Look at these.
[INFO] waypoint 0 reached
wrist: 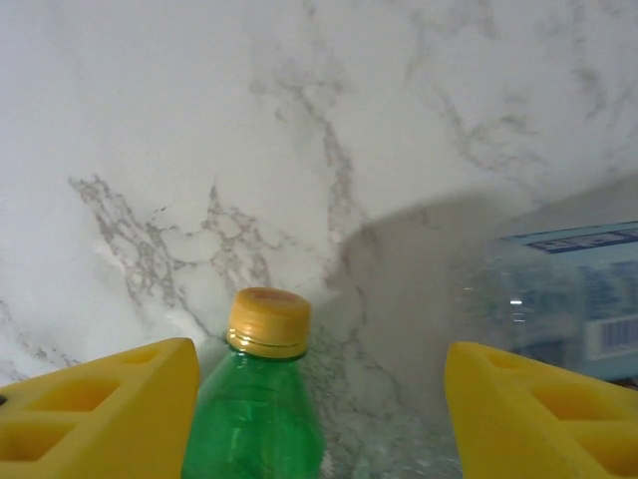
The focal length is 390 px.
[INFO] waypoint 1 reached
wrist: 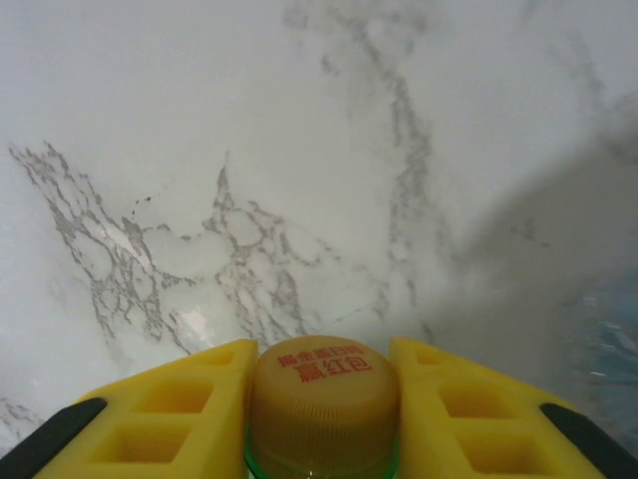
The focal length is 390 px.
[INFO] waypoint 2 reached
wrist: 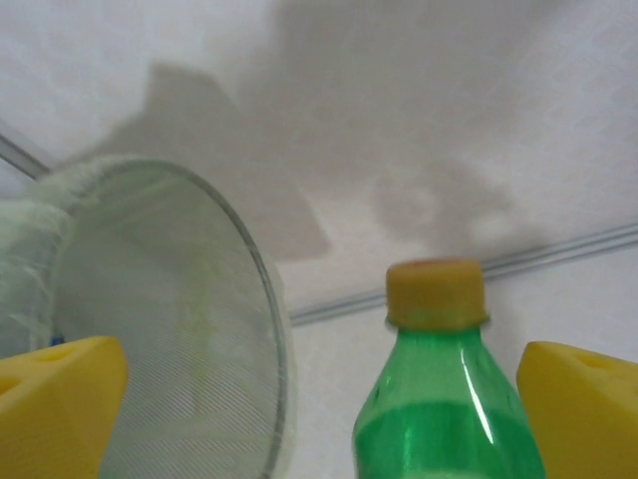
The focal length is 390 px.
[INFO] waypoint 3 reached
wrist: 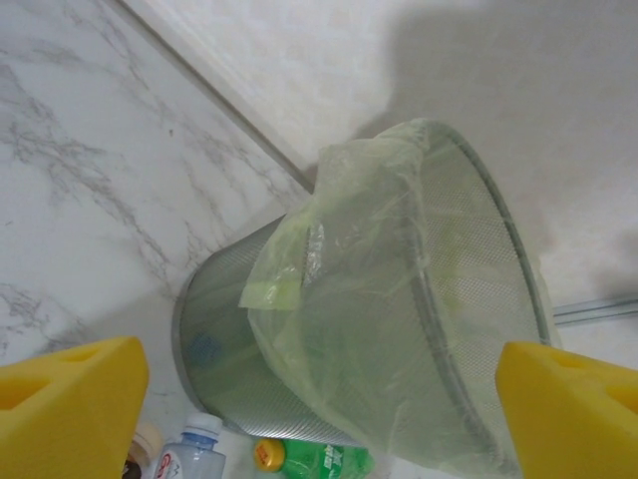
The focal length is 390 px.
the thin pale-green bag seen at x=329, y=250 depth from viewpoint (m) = 0.22
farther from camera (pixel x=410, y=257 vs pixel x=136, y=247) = pixel x=136, y=247
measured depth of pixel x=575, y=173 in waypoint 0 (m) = 0.19
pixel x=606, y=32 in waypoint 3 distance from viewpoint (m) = 0.41
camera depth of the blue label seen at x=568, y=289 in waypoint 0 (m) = 0.14
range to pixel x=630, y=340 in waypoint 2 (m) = 0.70
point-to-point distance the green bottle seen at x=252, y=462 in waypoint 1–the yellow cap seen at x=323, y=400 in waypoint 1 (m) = 0.02
